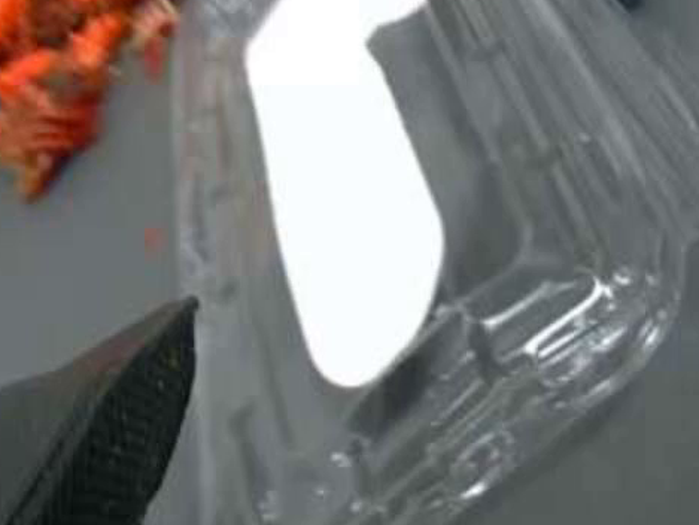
1. Checking: how far is pixel (304,48) from my camera right now?
A) 357 millimetres B) 628 millimetres C) 203 millimetres
C
2. How much larger is the depth of pixel (39,310) than that of pixel (462,382)?
A) 78 millimetres B) 163 millimetres
A
3. Looking at this photo, what's the depth of the long white label @ (349,197)?
A) 73 millimetres B) 160 millimetres
B
4. Camera-wise, pixel (565,504) or pixel (687,160), which is closer?
A) pixel (687,160) B) pixel (565,504)
B
5. Estimate how far pixel (668,96) lies from the long white label @ (349,197) in the physical scene.
A) 148 millimetres B) 80 millimetres C) 43 millimetres
B
6. In this picture, how far from the camera is pixel (353,121)?
A) 173 millimetres B) 97 millimetres C) 30 millimetres D) 54 millimetres
A
